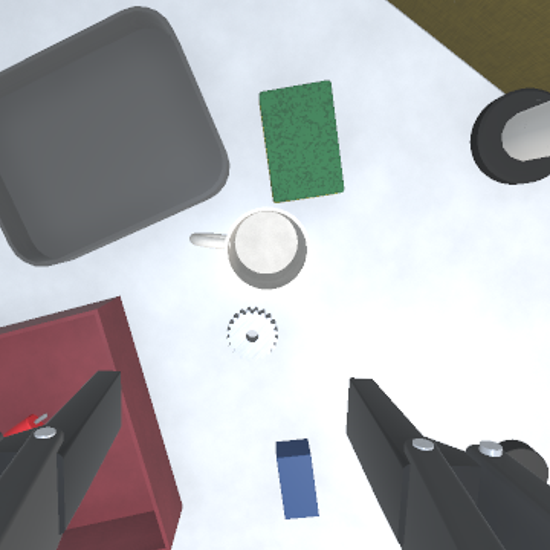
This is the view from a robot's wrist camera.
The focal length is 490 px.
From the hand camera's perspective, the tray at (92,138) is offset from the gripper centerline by 13.1 centimetres up.
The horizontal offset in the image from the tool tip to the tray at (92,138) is 15.3 centimetres left.
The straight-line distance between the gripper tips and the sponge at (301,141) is 35.9 centimetres.
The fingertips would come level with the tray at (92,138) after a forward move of 37.8 centimetres.
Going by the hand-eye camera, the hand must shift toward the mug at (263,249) up.
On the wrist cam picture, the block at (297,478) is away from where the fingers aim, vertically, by 22.1 centimetres down.
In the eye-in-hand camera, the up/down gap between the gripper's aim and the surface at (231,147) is 12.1 centimetres up.
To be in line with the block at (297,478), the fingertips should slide 6.3 centimetres right.
